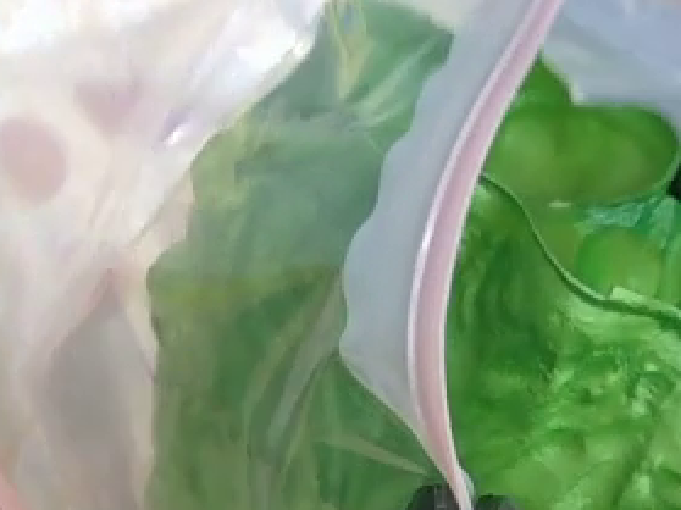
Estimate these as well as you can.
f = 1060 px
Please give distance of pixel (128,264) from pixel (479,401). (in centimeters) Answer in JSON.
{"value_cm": 31.3}
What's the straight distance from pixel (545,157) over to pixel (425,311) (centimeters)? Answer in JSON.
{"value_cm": 7.1}
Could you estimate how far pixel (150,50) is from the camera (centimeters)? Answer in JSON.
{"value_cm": 51.3}
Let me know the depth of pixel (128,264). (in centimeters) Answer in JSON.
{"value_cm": 45.1}
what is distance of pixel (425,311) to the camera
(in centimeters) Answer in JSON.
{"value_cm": 13.7}
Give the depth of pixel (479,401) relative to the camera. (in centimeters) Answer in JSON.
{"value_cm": 15.8}
